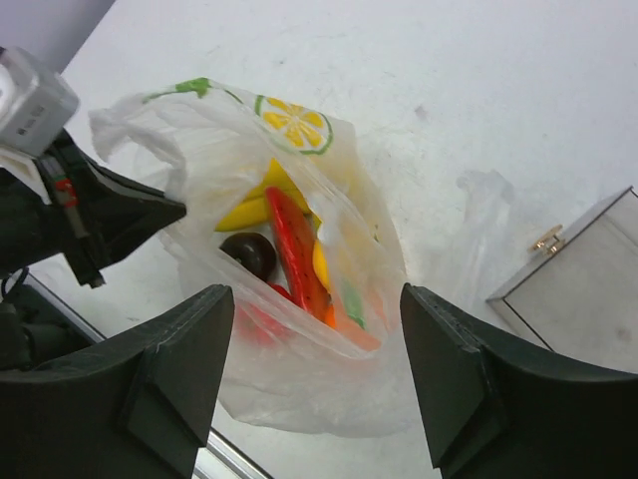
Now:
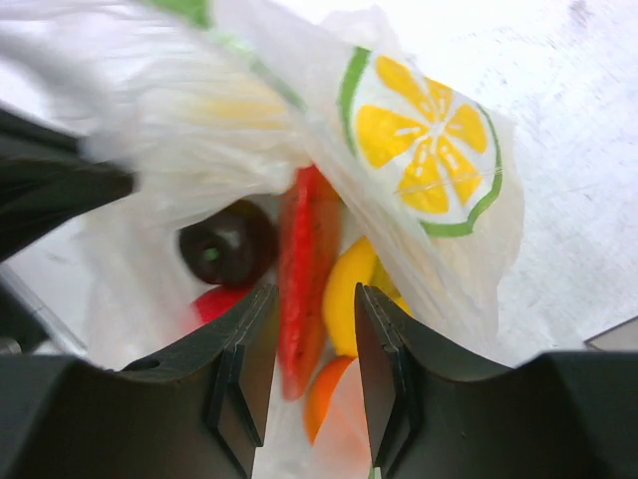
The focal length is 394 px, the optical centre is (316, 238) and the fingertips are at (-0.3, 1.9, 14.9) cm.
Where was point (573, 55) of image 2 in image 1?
[423, 133]
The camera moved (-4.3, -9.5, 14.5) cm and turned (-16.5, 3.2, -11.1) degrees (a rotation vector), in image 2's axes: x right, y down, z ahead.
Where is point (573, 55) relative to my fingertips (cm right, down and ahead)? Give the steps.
In image 1: (423, 133)
Lens distortion: small
With the camera's turn undone = (423, 133) rotated by (16.5, -3.2, 11.1) degrees = (443, 25)
Parallax in x = 443 − 573 = -130 px
Pixels from centre = 443 − 316 = 127 px
Depth = (focal length × move right − pixels from centre × move ahead) ÷ parallax = (394 × (-4.3) − 127 × 14.5) ÷ (-130) = (-1694.2 − 1841.5) ÷ (-130) = -3535.7 ÷ (-130) = 27.2 cm
Right of the camera ≈ 18.0 cm
Down from the camera ≈ -12.8 cm
Offset = (right, down, depth) − fingertips = (18.0, -12.8, 27.2) − (-0.3, 1.9, 14.9) = (18.3, -14.7, 12.3) cm
Between the fingers? no
